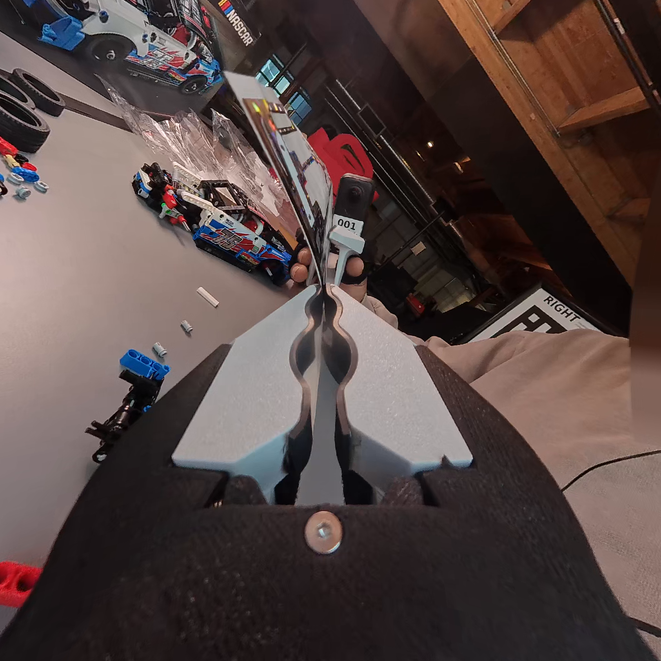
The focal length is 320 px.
Given point column 485, row 132 and point column 156, row 106, the farther one from the lens is point column 485, row 132.
The distance from the camera to point column 326, row 34 comes out to 4.244 m.
The depth at point column 98, row 69 is 0.444 m.
In the depth comparison of point column 137, row 445 and point column 73, row 269, the closer one is point column 137, row 445.
Taking depth into account, point column 98, row 69 and point column 156, row 106 are 0.107 m apart.
The real-world distance between point column 326, row 34 and point column 73, row 269 is approximately 5.774 m.
